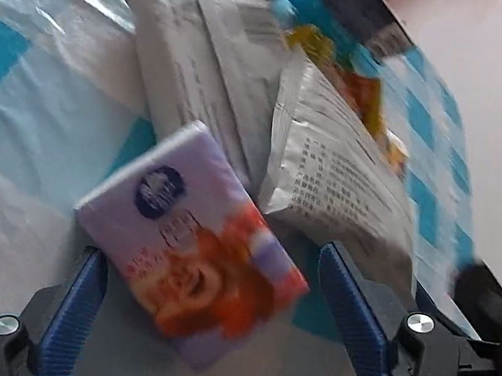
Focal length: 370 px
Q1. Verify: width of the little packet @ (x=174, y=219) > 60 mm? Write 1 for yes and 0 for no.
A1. 0

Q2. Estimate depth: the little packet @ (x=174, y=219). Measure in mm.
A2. About 115 mm

